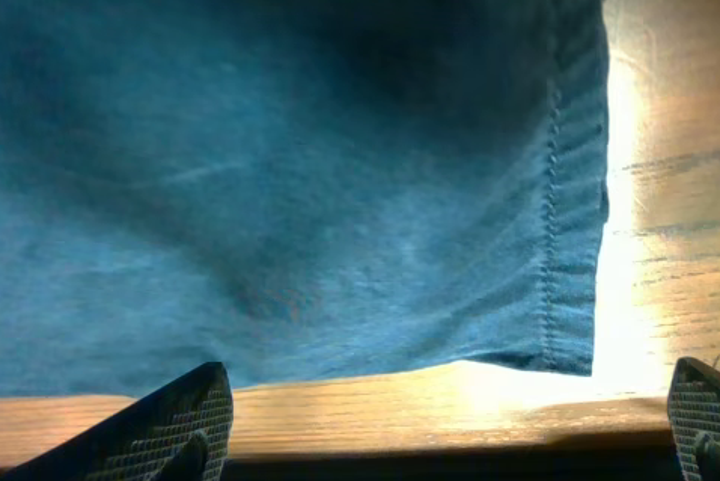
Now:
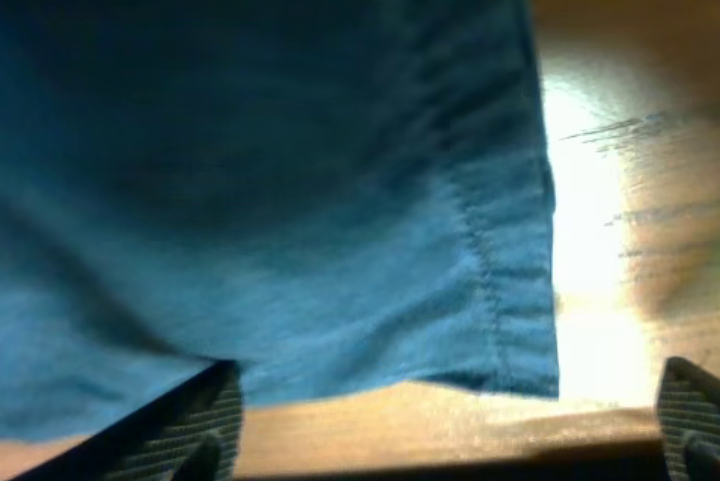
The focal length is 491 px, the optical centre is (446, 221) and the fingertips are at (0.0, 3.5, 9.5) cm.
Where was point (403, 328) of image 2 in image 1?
[472, 314]
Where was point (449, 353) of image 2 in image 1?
[505, 335]
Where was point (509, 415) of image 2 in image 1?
[540, 400]
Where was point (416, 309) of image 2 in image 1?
[486, 299]
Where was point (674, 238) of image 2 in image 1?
[691, 248]
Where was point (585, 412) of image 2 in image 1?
[604, 400]
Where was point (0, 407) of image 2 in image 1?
[122, 366]
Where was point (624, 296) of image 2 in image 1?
[649, 294]
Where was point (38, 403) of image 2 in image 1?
[152, 362]
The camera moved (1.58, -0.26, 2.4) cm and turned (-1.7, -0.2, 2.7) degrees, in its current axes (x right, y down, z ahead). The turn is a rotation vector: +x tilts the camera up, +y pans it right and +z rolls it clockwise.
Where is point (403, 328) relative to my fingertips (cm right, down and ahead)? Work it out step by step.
In image 1: (472, 314)
Lens distortion: small
Without the rotation = (472, 314) rotated by (1.7, 0.2, -2.7) degrees = (478, 298)
Parallax in x = 478 - 403 = 75 px
Pixels from centre = 478 - 446 = 32 px
Depth = (focal length · move right - pixels from centre · move ahead) / parallax = (491 · 1.58 - 32 · 2.4) / 75 = (775.78 - 76.8) / 75 = 698.98 / 75 = 9.3 cm
Right of the camera = (x - centre x) · depth / focal length = (403 - 446) · 9.3 / 491 = -0.8 cm
Down from the camera = (y - centre y) · depth / focal length = (328 - 221) · 9.3 / 491 = 2.0 cm
Offset = (right, down, depth) - fingertips = (-0.8, 2.0, 9.3) - (0.0, 3.5, 9.5) = (-0.8, -1.5, -0.2) cm
Between the fingers? maybe
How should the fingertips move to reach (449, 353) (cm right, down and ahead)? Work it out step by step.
In image 1: (505, 335)
Lens distortion: small
Without the rotation = (505, 335) rotated by (1.7, 0.2, -2.7) degrees = (511, 317)
Parallax in x = 511 - 449 = 62 px
Pixels from centre = 511 - 446 = 65 px
Depth = (focal length · move right - pixels from centre · move ahead) / parallax = (491 · 1.58 - 65 · 2.4) / 62 = (775.78 - 156) / 62 = 619.78 / 62 = 10.0 cm
Right of the camera = (x - centre x) · depth / focal length = (449 - 446) · 10.0 / 491 = 0.1 cm
Down from the camera = (y - centre y) · depth / focal length = (353 - 221) · 10.0 / 491 = 2.7 cm
Offset = (right, down, depth) - fingertips = (0.1, 2.7, 10.0) - (0.0, 3.5, 9.5) = (0.1, -0.8, 0.5) cm
Between the fingers? maybe
